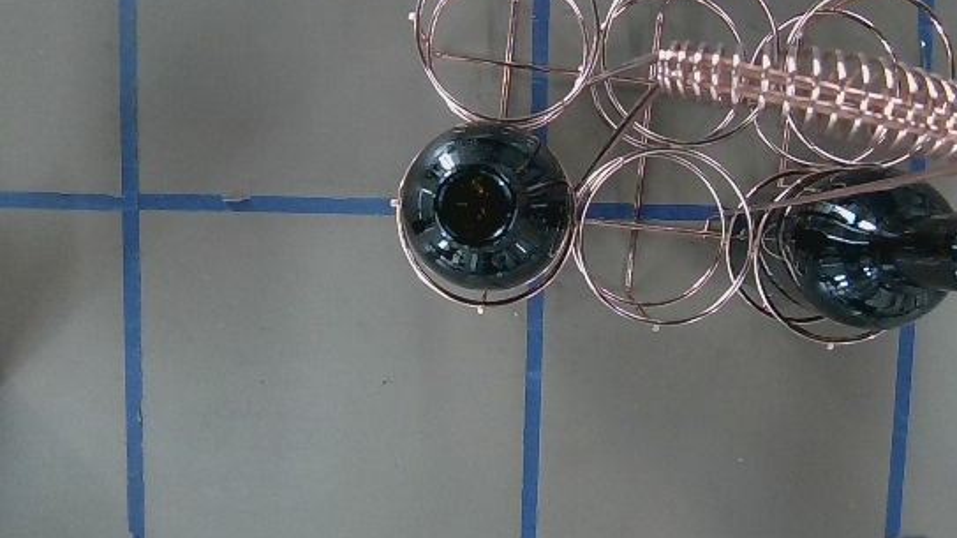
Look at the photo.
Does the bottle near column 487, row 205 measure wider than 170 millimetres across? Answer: no
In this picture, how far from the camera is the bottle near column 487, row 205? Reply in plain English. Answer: 246 millimetres, roughly.
